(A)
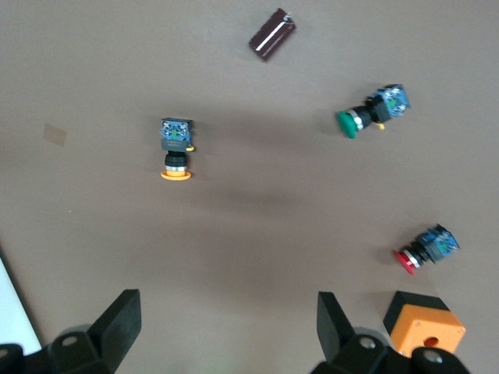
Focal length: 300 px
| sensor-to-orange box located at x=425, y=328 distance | 16.9 inches |
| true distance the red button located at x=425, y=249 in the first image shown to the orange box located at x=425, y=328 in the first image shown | 4.4 inches |
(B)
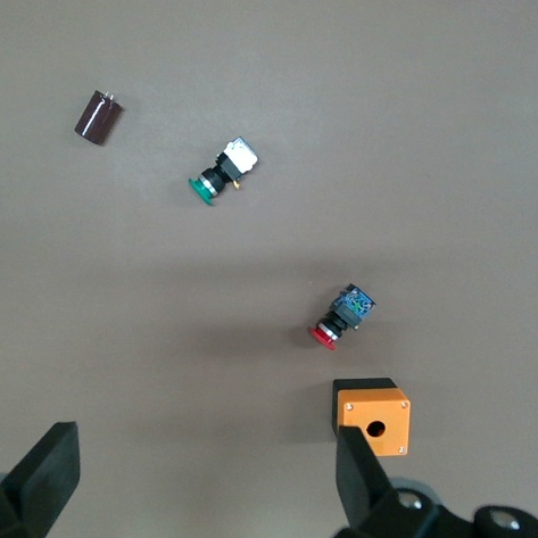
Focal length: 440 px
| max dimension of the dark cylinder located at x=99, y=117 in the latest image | 2.1 inches |
